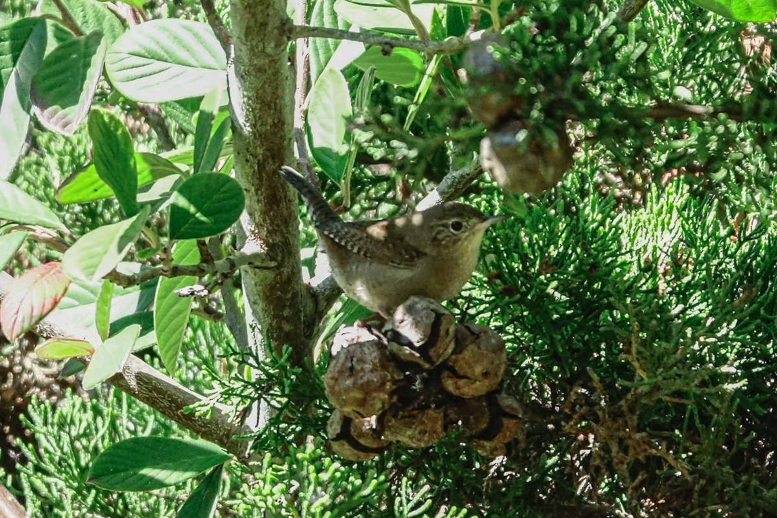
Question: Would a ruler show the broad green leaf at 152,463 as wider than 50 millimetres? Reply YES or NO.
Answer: NO

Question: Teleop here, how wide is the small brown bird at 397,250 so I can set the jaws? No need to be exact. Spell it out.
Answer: fifty-one millimetres

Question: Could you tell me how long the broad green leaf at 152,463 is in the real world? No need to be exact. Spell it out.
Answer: sixty-two millimetres

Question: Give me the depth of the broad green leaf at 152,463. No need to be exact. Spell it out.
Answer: five hundred fifty-five millimetres

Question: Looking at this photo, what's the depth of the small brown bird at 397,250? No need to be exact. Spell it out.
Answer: six hundred forty-seven millimetres

